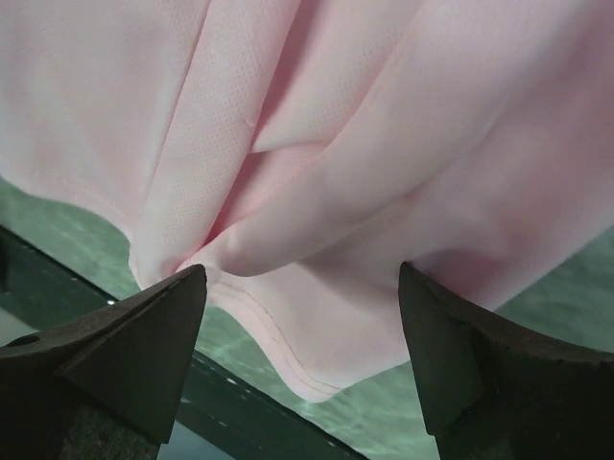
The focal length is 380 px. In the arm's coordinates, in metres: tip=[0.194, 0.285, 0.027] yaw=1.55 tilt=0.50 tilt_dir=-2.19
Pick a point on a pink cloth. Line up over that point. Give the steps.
Pink cloth: pixel (299, 148)
Spot straight below the gripper: (314, 257)
Gap right in the picture ~ -0.009 m
Gap up in the picture ~ 0.045 m
Picture right, in the arm's axes = (cos(yaw), sin(yaw)) = (cos(1.55), sin(1.55)) = (0.021, 1.000)
Picture up, in the arm's axes = (-sin(yaw), cos(yaw)) = (-1.000, 0.021)
Move = gap right * picture right + gap up * picture up = -0.009 * (0.021, 1.000) + 0.045 * (-1.000, 0.021) = (-0.045, -0.008) m
New position = tip + move = (0.194, 0.285) + (-0.045, -0.008) = (0.149, 0.277) m
Distance to move = sqrt((-0.045)**2 + (-0.008)**2) = 0.046 m
Lined up before the move (within 0.02 m)? 0.046 >= 0.02, so no
